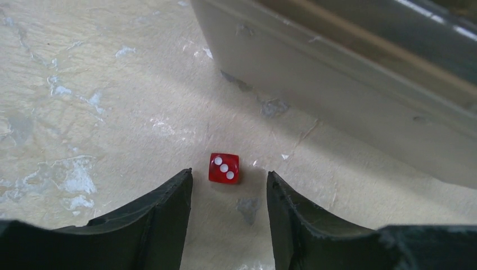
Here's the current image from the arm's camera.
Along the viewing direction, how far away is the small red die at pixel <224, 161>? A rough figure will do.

14 centimeters

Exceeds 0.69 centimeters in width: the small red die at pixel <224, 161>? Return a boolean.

True

